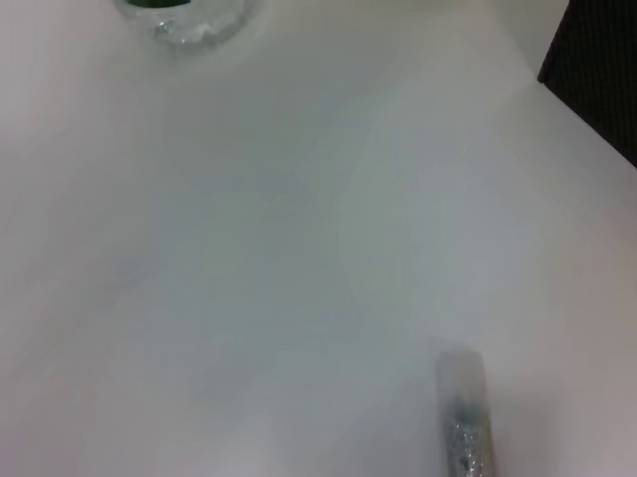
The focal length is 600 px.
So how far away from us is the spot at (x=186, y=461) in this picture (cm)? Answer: 20.3 cm
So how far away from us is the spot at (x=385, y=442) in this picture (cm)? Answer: 19.9 cm
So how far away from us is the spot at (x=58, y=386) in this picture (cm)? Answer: 21.4 cm
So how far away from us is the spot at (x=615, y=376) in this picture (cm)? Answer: 19.8 cm
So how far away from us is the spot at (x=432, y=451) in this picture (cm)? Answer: 19.6 cm
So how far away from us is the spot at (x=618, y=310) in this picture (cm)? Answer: 20.4 cm
